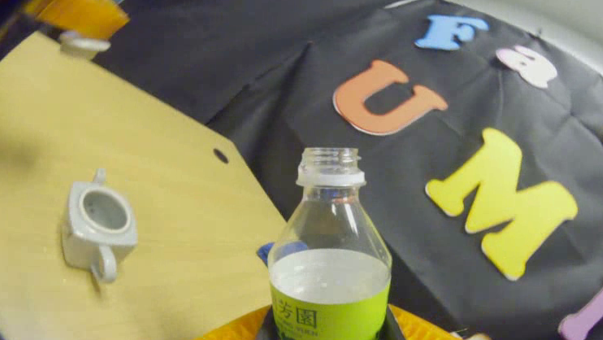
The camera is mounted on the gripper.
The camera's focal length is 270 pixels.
**Question:** depth of the bottle seen at 330,277
Round it.
**Answer:** About 4 in

**Question:** distance from camera to the surface at 353,198? Round it.
**Answer:** About 4 in

**Question:** Identify whichever of the surface at 527,56 and the surface at 240,236 lies farther from the camera.
**Answer:** The surface at 527,56

**Question:** Distance to the surface at 333,50 exceeds distance to the surface at 466,93 by how much? Round it.
**Answer:** About 11 in

**Question:** Compute the depth of the surface at 164,312 in camera coordinates. Round it.
**Answer:** About 8 in

**Question:** Camera-to-surface at 466,78 range? Round it.
**Answer:** About 27 in

